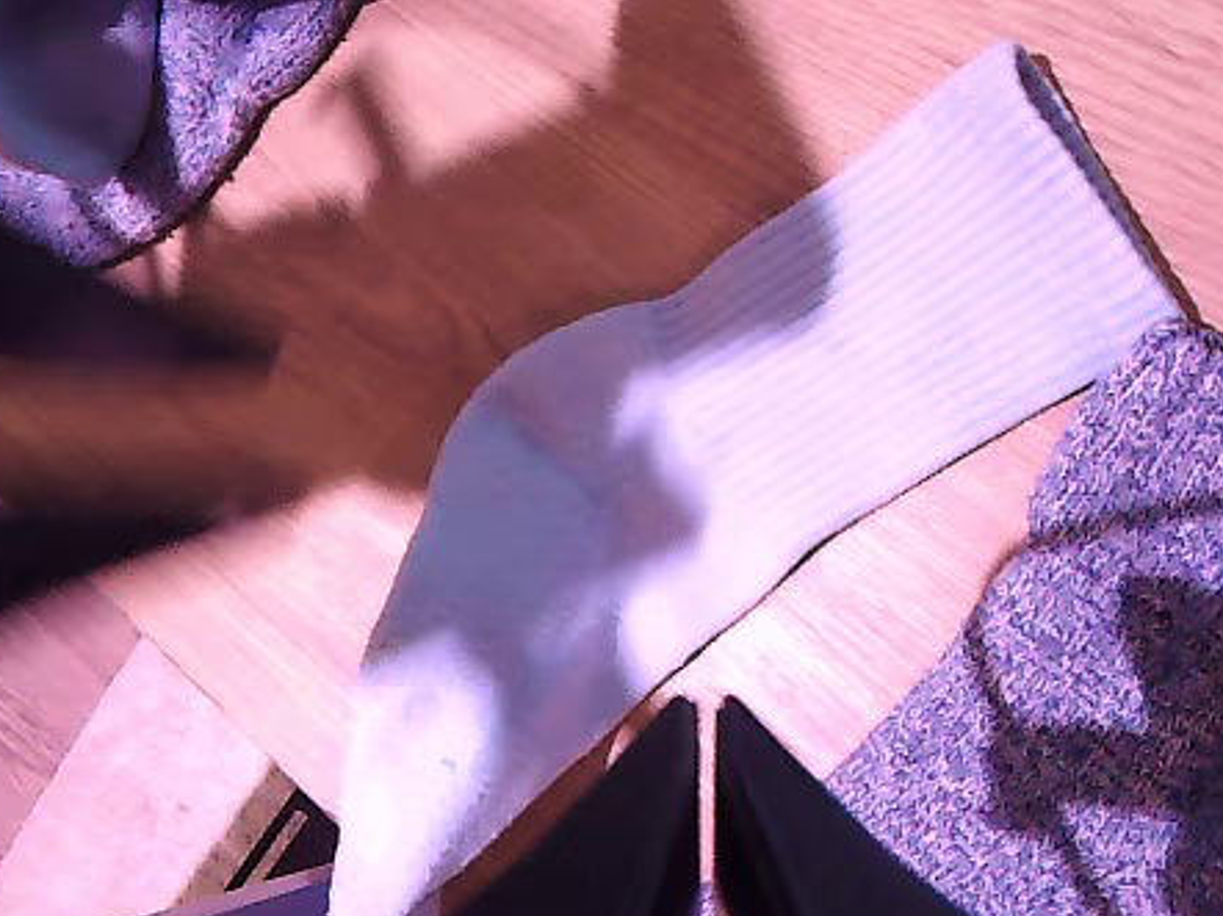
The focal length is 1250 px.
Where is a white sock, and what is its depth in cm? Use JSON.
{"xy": [651, 463], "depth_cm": 28.1}
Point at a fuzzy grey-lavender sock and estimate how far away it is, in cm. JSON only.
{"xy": [1169, 767], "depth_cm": 24.0}
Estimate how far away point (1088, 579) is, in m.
0.245
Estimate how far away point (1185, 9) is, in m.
0.254
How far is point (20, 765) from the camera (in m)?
1.330
